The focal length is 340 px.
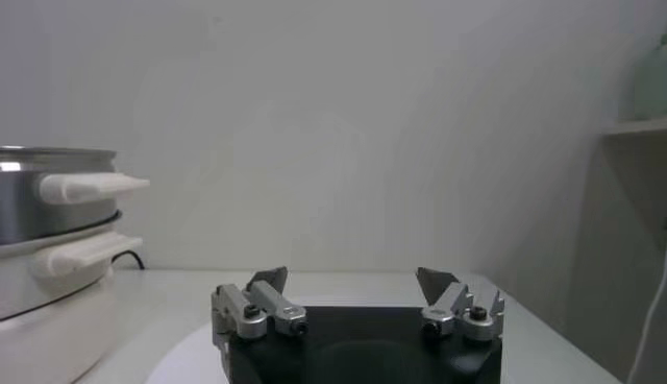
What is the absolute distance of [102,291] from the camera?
0.342m

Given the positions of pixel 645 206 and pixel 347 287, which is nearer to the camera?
pixel 347 287

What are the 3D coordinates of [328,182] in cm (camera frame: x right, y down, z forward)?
(-1.6, -2.1, 63.9)

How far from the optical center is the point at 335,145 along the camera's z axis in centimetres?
63.1

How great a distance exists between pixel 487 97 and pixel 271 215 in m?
0.454

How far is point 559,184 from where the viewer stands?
643 mm

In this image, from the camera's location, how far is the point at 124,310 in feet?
1.571

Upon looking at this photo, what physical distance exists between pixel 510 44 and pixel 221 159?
0.565 meters

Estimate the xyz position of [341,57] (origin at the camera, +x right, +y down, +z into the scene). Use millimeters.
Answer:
(7, -243, 611)

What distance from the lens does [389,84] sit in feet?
2.025

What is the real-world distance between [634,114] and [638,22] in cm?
16.0

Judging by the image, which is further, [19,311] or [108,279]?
[108,279]

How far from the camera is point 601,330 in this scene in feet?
2.242

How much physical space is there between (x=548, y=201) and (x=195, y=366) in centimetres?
64.6

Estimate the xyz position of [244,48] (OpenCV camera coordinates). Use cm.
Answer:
(-16.7, -26.0, 60.9)

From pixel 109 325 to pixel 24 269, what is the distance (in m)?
0.126

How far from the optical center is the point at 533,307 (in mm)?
675

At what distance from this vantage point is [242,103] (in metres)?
0.621

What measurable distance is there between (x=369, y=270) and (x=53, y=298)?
485mm

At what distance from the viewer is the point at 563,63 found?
0.615m

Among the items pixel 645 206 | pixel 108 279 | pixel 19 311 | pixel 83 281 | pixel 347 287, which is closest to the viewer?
pixel 19 311

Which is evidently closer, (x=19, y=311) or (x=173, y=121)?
(x=19, y=311)

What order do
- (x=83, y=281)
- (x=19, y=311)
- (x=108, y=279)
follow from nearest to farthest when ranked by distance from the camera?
(x=19, y=311) → (x=83, y=281) → (x=108, y=279)
